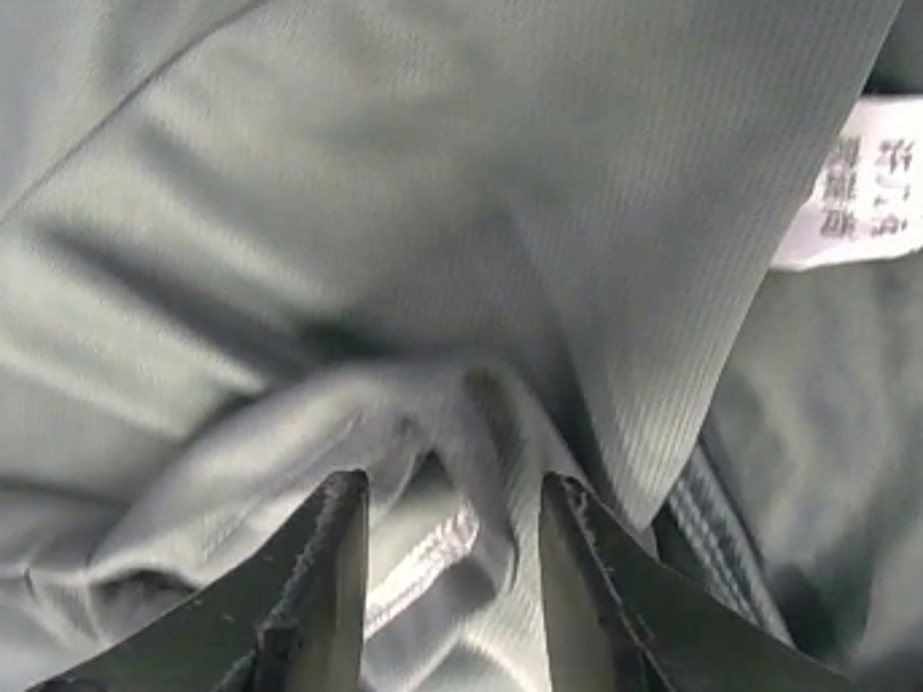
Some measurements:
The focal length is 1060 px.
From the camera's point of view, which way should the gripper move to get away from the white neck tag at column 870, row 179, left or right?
Left.
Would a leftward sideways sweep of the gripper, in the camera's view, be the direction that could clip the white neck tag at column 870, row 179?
No.
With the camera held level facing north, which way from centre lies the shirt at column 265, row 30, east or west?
West.
